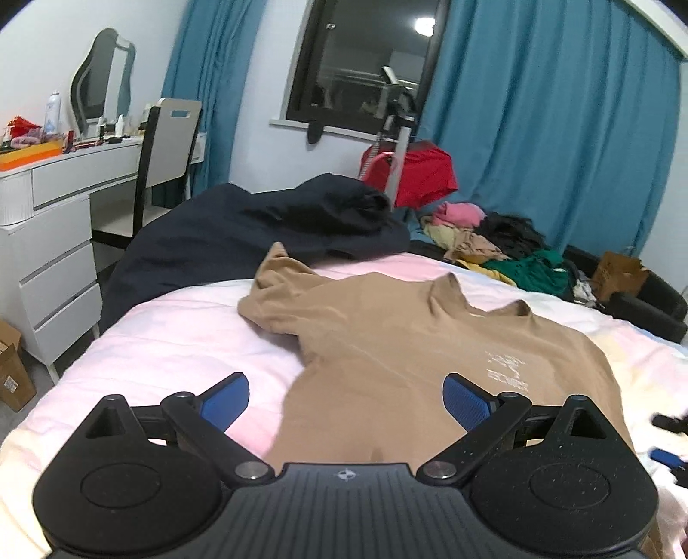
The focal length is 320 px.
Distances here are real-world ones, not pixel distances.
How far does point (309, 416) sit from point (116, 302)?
0.411 meters

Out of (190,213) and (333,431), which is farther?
(190,213)

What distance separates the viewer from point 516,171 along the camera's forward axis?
146.5 centimetres

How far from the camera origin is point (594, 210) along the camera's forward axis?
4.675 ft

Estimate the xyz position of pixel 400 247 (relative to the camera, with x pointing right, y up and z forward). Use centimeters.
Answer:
(11.6, 10.2, 66.4)

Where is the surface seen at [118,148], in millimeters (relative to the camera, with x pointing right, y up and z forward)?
(-935, 606, 966)

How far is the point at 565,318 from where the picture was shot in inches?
21.45

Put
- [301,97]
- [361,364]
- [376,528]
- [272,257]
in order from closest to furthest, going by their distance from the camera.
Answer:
[376,528], [361,364], [272,257], [301,97]

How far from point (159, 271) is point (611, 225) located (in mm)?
2211

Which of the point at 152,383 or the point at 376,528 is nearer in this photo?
the point at 376,528

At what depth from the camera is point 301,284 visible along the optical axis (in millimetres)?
460

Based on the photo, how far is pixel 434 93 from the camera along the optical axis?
1388mm

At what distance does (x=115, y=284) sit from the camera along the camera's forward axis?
455 millimetres

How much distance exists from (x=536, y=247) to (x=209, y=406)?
1.568 meters

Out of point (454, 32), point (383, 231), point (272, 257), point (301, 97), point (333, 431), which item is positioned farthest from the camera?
point (301, 97)

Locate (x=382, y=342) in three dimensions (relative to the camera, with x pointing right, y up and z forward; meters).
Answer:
(0.046, -0.058, 0.388)

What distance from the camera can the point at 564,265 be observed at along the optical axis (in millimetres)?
1213

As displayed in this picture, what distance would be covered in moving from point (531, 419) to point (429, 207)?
157.9 cm

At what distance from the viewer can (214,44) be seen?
1529 mm

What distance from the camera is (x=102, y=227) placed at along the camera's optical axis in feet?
3.885

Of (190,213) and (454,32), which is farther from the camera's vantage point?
(454,32)

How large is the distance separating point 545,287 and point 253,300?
3.949 ft

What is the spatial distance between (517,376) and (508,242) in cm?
114.4
